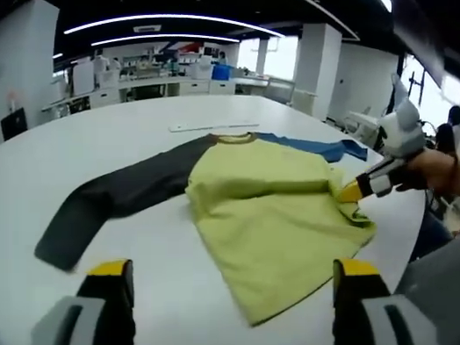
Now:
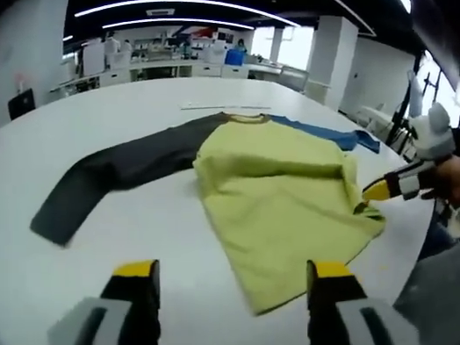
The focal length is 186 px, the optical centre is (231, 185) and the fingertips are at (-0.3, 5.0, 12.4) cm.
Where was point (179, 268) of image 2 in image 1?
[177, 288]
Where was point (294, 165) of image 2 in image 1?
[282, 184]
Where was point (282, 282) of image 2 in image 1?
[274, 294]
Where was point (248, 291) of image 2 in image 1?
[243, 305]
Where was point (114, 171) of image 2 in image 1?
[111, 199]
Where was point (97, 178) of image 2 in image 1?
[95, 206]
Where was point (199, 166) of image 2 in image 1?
[191, 192]
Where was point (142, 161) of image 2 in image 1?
[137, 188]
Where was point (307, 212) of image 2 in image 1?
[297, 228]
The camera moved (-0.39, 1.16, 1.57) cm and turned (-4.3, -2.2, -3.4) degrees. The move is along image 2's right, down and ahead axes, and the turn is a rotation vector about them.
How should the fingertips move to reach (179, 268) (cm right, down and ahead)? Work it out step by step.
In image 1: (177, 288)
Lens distortion: too large to triangulate
Depth by eye ≈ 15.2 cm
Right of the camera ≈ -4.7 cm
Down from the camera ≈ 7.5 cm
From the fingertips = (right, down, depth) − fingertips = (-4.7, 7.5, 15.2) − (-0.3, 5.0, 12.4) = (-4.4, 2.5, 2.8) cm
Would the fingertips close on that exact spot? no
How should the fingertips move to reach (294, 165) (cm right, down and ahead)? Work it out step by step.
In image 1: (282, 184)
Lens distortion: small
Without the rotation = (282, 184) rotated by (4.3, 2.2, 3.4) degrees = (290, 173)
Shift in y = 173 − 165 = 8 px, too small to triangulate
Depth by eye ≈ 27.9 cm
Right of the camera ≈ 9.9 cm
Down from the camera ≈ -3.1 cm
From the fingertips = (right, down, depth) − fingertips = (9.9, -3.1, 27.9) − (-0.3, 5.0, 12.4) = (10.2, -8.1, 15.5) cm
Would the fingertips close on that exact spot? no
